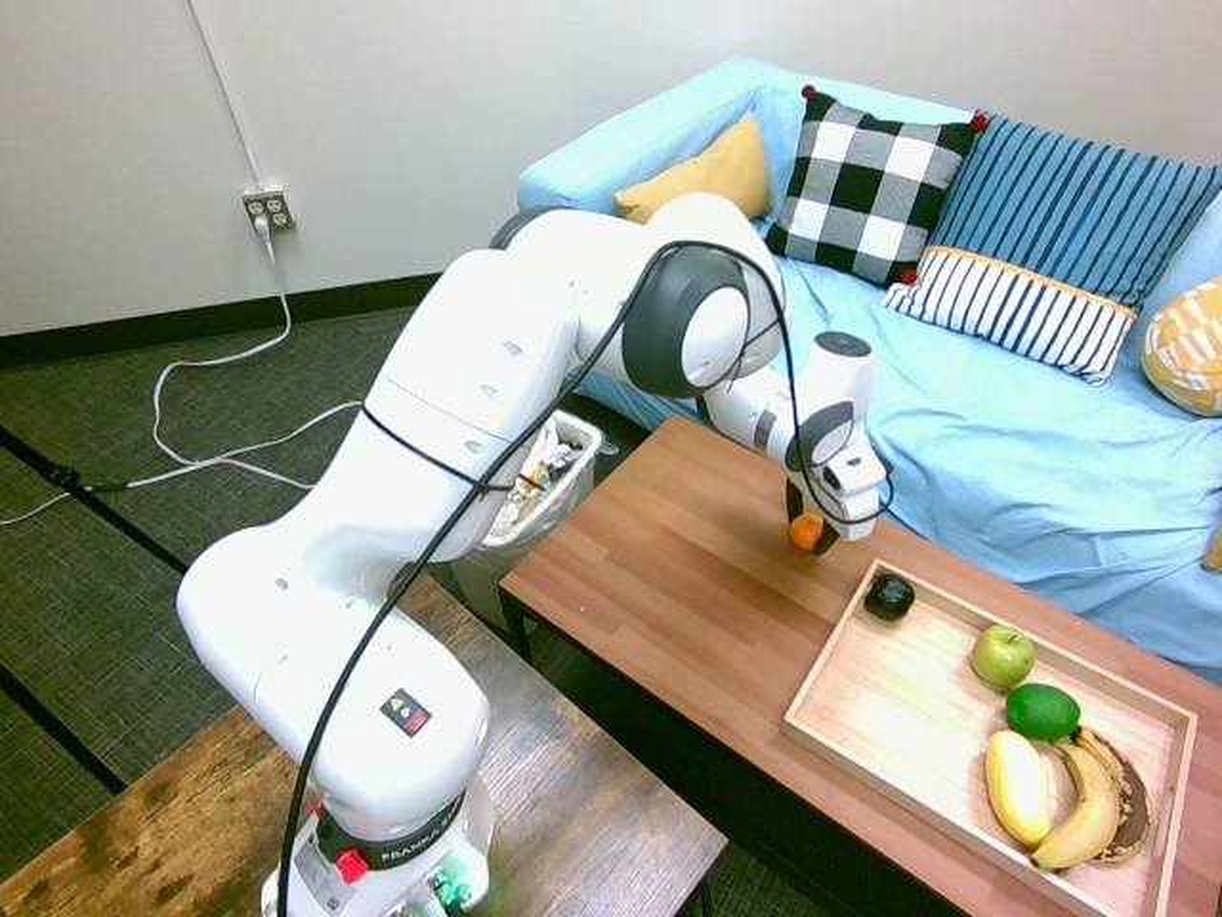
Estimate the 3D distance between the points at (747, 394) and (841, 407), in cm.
10.6
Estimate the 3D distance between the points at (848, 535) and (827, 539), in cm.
7.9
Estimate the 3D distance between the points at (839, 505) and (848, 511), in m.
0.034
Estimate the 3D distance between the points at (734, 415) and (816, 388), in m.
0.098
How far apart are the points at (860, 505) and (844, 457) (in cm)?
6.2
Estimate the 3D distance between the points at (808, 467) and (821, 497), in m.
0.158
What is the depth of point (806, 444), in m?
0.841
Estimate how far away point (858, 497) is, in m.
0.941
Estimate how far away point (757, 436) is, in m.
0.875
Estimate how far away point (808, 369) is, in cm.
87.0
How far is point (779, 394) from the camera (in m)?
0.864
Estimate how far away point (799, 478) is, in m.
1.054
